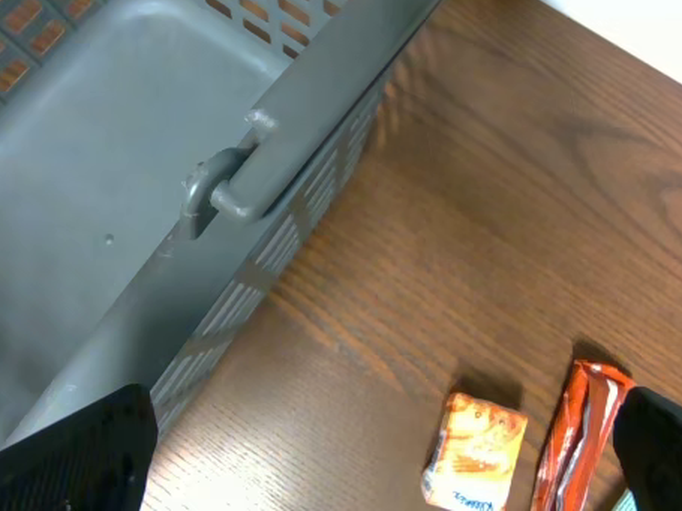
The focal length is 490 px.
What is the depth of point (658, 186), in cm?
40.3
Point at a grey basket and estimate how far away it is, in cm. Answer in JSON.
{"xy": [93, 81], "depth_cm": 34.0}
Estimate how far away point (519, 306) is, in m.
0.377
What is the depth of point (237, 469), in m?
0.343
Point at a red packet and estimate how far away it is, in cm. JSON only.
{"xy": [598, 385], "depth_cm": 34.7}
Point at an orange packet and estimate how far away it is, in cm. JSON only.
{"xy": [469, 472], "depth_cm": 32.1}
